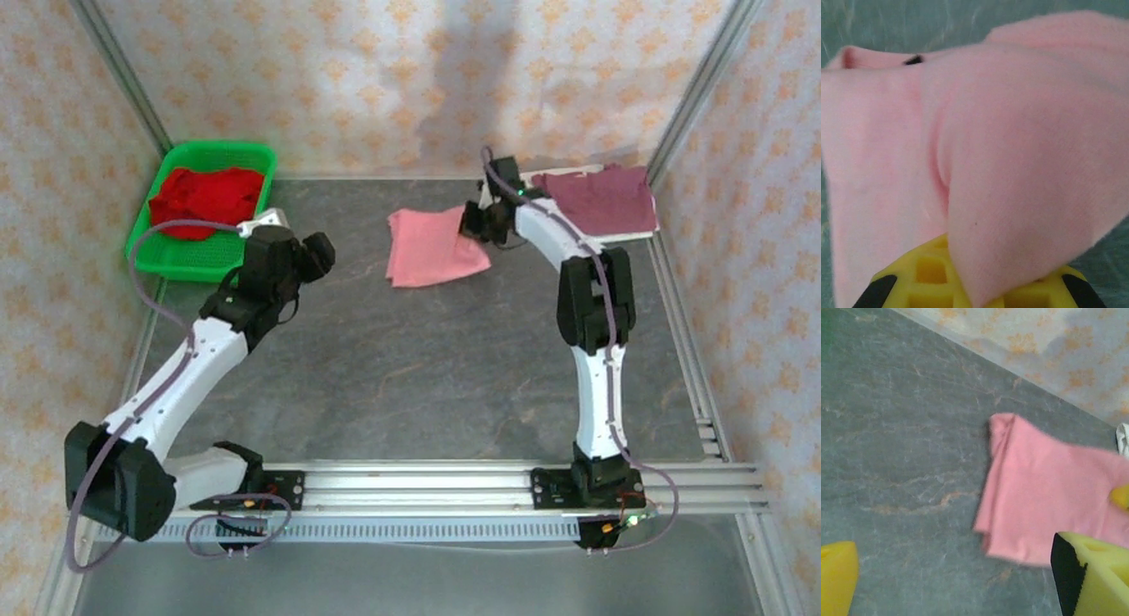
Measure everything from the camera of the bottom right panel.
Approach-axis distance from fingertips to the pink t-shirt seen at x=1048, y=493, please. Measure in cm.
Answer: About 24.8 cm.
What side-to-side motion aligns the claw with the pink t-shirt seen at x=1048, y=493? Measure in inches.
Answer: 5.0 in right.
